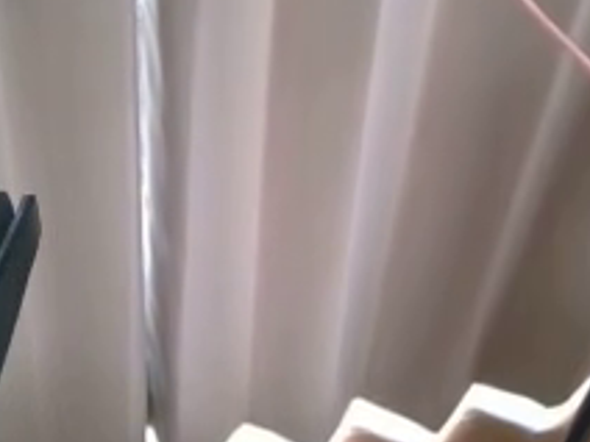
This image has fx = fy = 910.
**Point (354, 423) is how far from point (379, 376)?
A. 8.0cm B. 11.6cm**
B

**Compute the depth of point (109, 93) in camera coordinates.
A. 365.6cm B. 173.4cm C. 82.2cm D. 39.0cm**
C

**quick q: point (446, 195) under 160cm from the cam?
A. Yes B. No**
A

